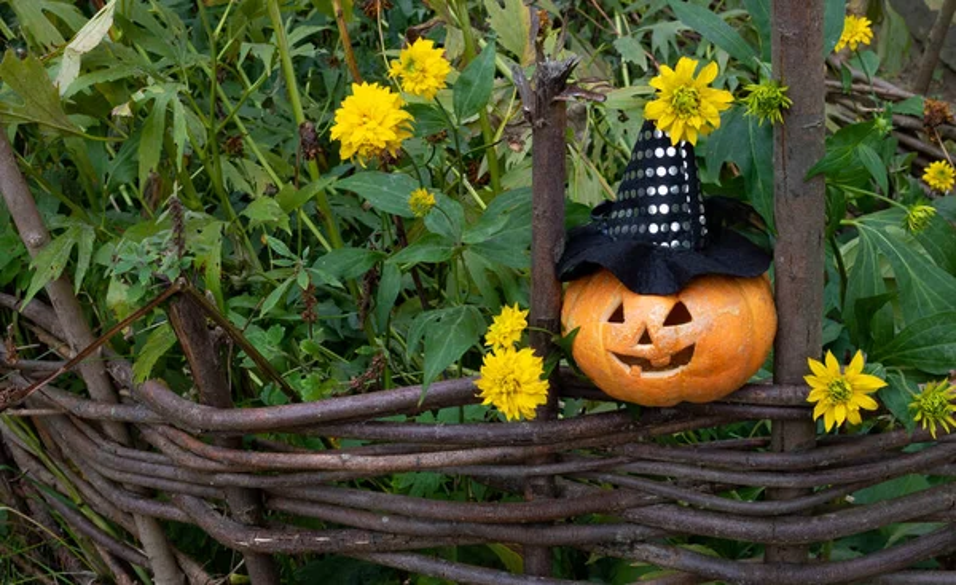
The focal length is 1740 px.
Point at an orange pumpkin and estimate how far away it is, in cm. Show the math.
Location: (669, 337)
Edge pixels: (566, 330), (773, 335)
Size in pixels = √((773 − 566)² + (335 − 330)²) = 207 px
Actual size ≈ 18.0 cm
Depth = focal length × actual size / size in pixels = 1740 × 18.0 / 207 = 151.3 cm
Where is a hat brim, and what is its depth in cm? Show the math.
Location: (658, 260)
Edge pixels: (561, 259), (768, 262)
Size in pixels = √((768 − 561)² + (262 − 259)²) = 207 px
Actual size ≈ 18.1 cm
Depth = focal length × actual size / size in pixels = 1740 × 18.1 / 207 = 152.1 cm
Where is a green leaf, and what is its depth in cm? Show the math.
Location: (744, 157)
Edge pixels: (727, 112), (773, 228)
Size in pixels = √((773 − 727)² + (228 − 112)²) = 125 px
Actual size ≈ 11.2 cm
Depth = focal length × actual size / size in pixels = 1740 × 11.2 / 125 = 155.9 cm
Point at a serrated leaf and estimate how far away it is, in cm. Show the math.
Location: (153, 136)
Edge pixels: (141, 190), (164, 86)
Size in pixels = √((164 − 141)² + (190 − 86)²) = 107 px
Actual size ≈ 10.7 cm
Depth = focal length × actual size / size in pixels = 1740 × 10.7 / 107 = 174.0 cm
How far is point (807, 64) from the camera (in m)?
1.507
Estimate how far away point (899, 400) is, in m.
1.562
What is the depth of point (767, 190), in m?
1.553
